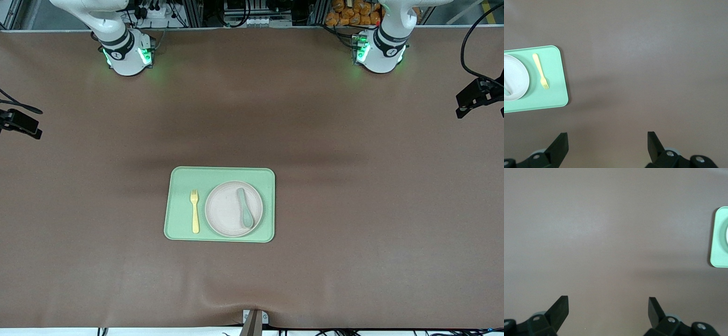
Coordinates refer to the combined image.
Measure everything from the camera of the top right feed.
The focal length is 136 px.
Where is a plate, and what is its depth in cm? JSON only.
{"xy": [514, 78], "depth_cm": 58.1}
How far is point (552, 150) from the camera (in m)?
0.114
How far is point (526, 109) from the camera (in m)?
0.609
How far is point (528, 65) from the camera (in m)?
0.573
